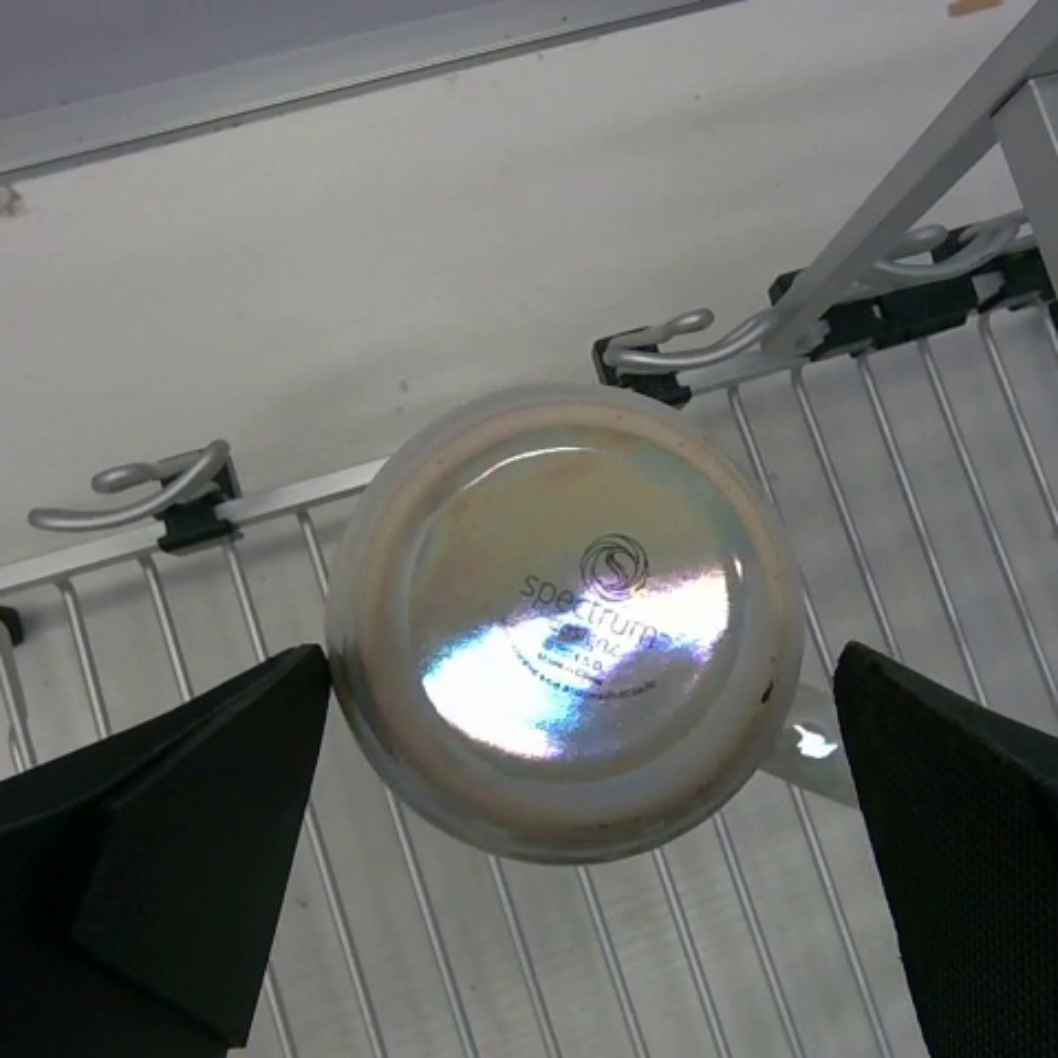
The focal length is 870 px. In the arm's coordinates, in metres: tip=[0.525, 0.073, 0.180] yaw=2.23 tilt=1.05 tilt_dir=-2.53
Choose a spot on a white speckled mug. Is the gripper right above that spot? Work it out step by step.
White speckled mug: at (563, 611)
Going straight down, the gripper lands at: (574, 647)
Offset right in the picture ≈ -0.003 m
Offset up in the picture ≈ 0.006 m
Picture right, in the arm's axes = (cos(yaw), sin(yaw)) = (cos(2.23), sin(2.23)) = (-0.612, 0.790)
Picture up, in the arm's axes = (-sin(yaw), cos(yaw)) = (-0.790, -0.612)
Move = offset right × picture right + offset up × picture up = -0.003 × (-0.612, 0.790) + 0.006 × (-0.790, -0.612) = (-0.003, -0.006) m
Goal = tip + move = (0.525, 0.073) + (-0.003, -0.006) = (0.522, 0.067) m
Length of the move = √((-0.003)² + (-0.006)²) = 0.007 m
Lined up (within 0.02 m)? 0.007 < 0.02, so yes
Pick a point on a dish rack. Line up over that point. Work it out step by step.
Dish rack: at (975, 439)
Going straight down, the gripper lands at: (574, 647)
Offset right in the picture ≈ 0.172 m
Offset up in the picture ≈ 0.092 m
Picture right, in the arm's axes = (cos(yaw), sin(yaw)) = (cos(2.23), sin(2.23)) = (-0.612, 0.790)
Picture up, in the arm's axes = (-sin(yaw), cos(yaw)) = (-0.790, -0.612)
Move = offset right × picture right + offset up × picture up = 0.172 × (-0.612, 0.790) + 0.092 × (-0.790, -0.612) = (-0.178, 0.080) m
Goal = tip + move = (0.525, 0.073) + (-0.178, 0.080) = (0.347, 0.153) m
Length of the move = √((-0.178)² + 0.080²) = 0.195 m
Lined up already (within 0.02 m)? 0.195 ≥ 0.02, so no
